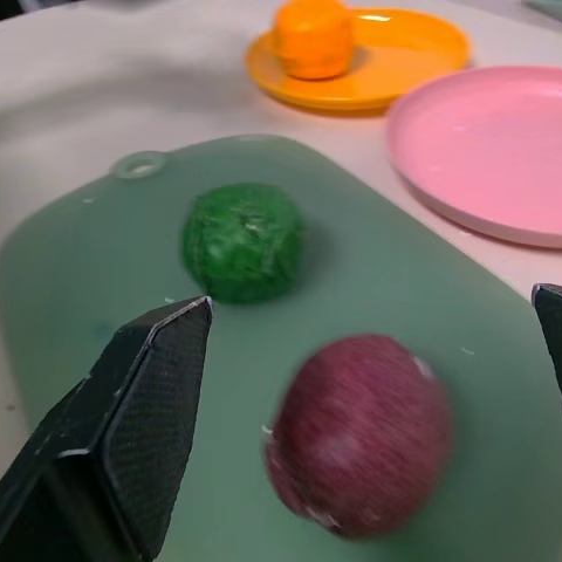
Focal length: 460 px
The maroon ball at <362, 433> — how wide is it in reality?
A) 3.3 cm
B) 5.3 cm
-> B
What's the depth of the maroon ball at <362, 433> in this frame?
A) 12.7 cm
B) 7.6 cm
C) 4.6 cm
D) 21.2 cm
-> A
